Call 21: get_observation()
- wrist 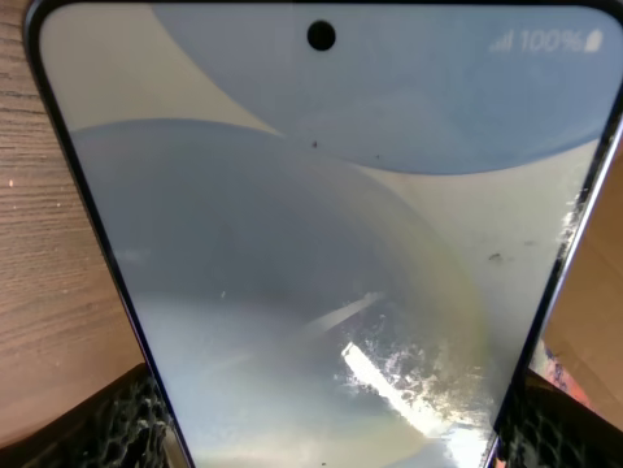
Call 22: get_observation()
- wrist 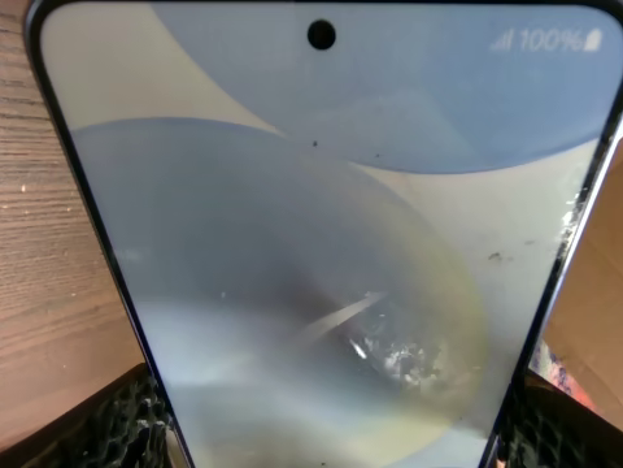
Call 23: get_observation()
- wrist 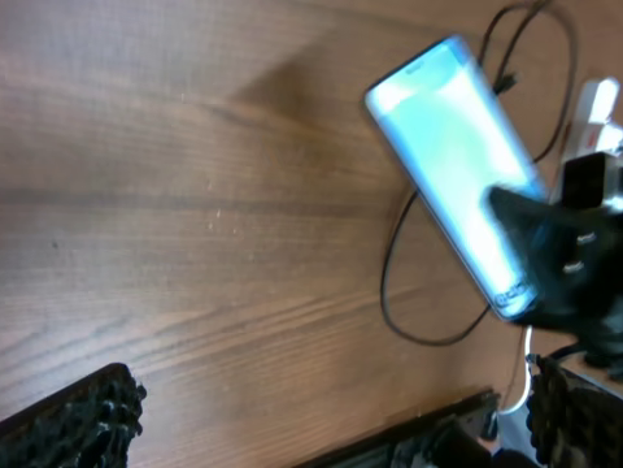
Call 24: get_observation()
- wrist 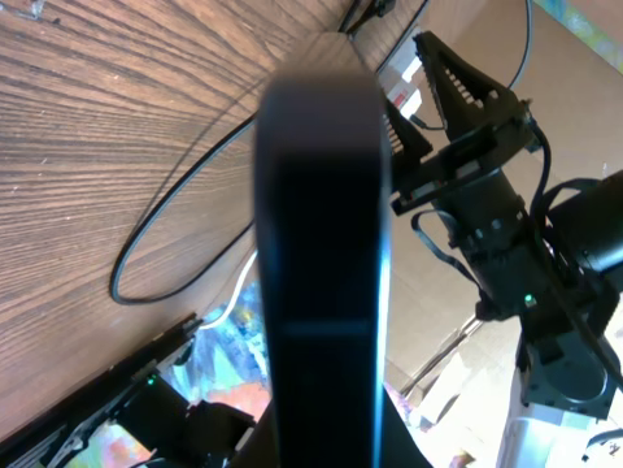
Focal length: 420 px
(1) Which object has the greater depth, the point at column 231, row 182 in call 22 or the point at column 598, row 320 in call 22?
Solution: point at column 598, row 320 in call 22
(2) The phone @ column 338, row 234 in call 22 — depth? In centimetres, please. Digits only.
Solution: 7
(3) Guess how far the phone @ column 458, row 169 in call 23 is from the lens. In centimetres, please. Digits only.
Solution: 23
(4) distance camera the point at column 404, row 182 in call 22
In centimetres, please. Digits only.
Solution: 6
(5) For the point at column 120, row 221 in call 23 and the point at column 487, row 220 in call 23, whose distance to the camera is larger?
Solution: point at column 120, row 221 in call 23
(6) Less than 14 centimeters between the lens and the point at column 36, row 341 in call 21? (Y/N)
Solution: N
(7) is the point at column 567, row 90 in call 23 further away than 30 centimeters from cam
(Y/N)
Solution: Y
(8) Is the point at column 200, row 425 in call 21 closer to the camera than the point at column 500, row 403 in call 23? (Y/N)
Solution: Y
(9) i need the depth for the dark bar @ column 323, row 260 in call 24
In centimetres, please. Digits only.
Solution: 5
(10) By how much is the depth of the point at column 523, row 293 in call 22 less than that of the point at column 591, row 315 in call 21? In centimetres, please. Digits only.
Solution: 76
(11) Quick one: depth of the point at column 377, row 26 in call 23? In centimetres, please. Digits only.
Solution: 35
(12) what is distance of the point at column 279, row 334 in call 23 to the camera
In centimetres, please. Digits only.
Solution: 40
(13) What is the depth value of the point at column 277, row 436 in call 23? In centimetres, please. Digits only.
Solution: 44
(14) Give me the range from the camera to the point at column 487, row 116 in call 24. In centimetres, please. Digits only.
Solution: 26
